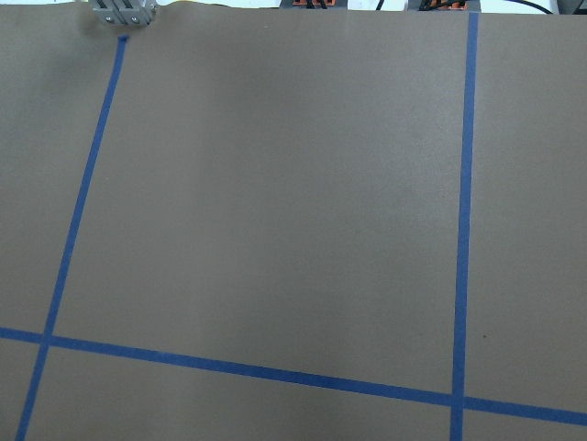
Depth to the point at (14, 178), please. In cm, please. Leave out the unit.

47.7

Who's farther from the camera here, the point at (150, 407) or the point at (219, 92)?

point at (219, 92)

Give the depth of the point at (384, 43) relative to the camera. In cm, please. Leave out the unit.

46.5

